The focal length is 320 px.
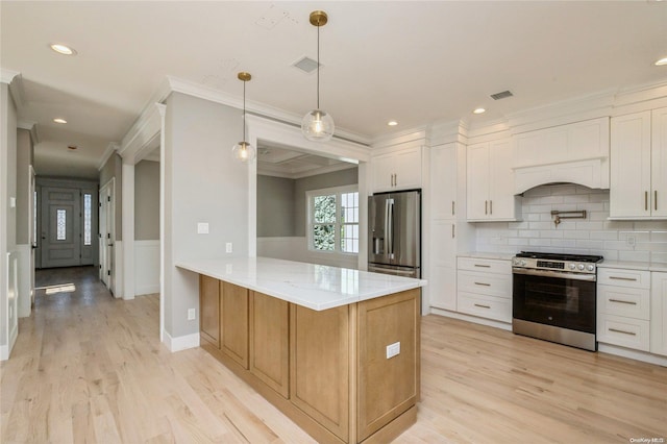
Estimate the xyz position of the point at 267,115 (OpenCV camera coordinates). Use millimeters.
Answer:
(-783, -1264, 3795)

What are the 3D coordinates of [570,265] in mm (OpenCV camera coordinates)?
(2445, 446, 3307)

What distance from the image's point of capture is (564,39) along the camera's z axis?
7.83 feet

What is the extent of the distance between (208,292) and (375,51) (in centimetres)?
266

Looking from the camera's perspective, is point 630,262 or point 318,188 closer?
point 630,262

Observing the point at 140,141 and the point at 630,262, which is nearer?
the point at 630,262

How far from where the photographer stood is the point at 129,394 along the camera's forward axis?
2.38 m

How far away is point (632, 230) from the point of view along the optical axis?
345 centimetres

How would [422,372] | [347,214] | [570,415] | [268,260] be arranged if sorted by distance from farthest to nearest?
[347,214], [268,260], [422,372], [570,415]

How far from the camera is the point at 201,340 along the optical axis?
10.8 feet

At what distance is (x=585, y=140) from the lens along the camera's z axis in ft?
11.3

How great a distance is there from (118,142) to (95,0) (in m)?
3.88

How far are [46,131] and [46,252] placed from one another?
6.06 meters

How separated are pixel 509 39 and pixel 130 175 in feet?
18.5

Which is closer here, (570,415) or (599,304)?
(570,415)

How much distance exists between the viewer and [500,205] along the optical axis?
4.13 meters

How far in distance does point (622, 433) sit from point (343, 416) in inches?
69.0

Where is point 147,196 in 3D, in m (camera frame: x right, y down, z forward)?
(-3.41, -0.47, 5.88)

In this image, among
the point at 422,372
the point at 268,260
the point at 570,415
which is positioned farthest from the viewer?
the point at 268,260

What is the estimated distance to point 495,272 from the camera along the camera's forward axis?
13.0 feet

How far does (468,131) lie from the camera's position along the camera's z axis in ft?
14.5

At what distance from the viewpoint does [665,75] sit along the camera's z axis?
294 cm

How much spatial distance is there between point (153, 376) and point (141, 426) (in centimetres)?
72
